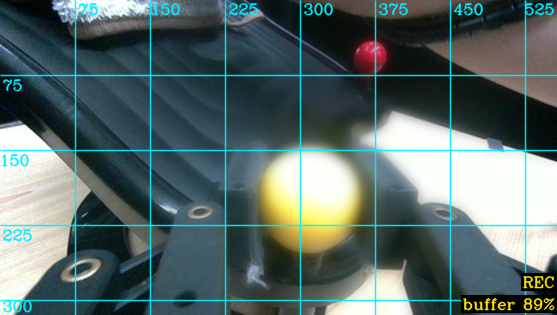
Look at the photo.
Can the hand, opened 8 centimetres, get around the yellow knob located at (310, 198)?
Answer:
yes
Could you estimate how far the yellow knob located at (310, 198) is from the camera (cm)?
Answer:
8 centimetres or so.
